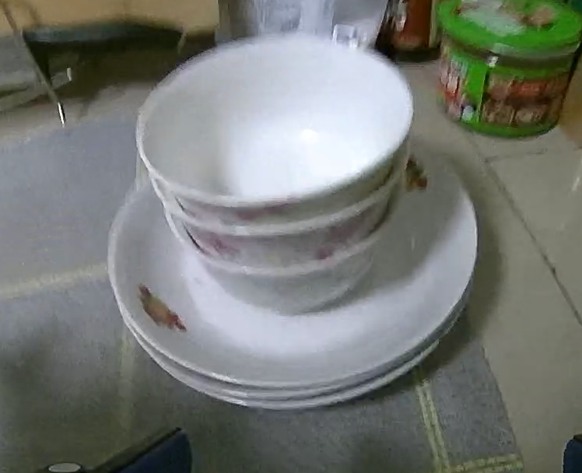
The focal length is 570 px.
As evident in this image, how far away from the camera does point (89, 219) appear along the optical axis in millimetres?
363

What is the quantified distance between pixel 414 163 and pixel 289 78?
0.09 metres

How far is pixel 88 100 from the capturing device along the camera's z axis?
1.557ft

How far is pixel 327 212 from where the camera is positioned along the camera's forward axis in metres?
0.21

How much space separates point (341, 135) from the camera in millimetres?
267

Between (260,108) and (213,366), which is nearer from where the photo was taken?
(213,366)

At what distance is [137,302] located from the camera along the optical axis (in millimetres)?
268

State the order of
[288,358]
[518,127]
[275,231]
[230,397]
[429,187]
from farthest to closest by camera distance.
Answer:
[518,127], [429,187], [288,358], [230,397], [275,231]

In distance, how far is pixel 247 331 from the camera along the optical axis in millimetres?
275

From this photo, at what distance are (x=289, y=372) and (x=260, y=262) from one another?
0.06 meters

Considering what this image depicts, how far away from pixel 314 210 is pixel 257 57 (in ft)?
0.33

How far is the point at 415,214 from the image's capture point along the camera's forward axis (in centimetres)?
29.9

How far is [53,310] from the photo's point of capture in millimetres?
314

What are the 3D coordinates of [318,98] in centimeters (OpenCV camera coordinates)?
(1.2, -6.6, 27.0)

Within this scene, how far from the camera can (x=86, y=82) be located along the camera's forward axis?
0.50 meters

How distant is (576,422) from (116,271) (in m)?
0.23

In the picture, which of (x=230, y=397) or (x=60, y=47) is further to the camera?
(x=60, y=47)

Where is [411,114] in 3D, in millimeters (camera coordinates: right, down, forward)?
(46, -48, 220)

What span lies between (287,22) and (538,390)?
32.7cm

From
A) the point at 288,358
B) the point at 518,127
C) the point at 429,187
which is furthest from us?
the point at 518,127

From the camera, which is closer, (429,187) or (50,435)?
(50,435)

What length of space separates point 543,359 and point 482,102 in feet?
0.62

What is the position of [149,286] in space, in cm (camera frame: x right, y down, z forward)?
(-7.1, 2.4, 28.2)
